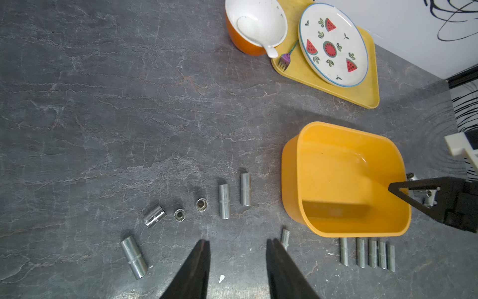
What's the distance from the claw tips to the fork? Answer in m. Round it. Digits only.
0.36

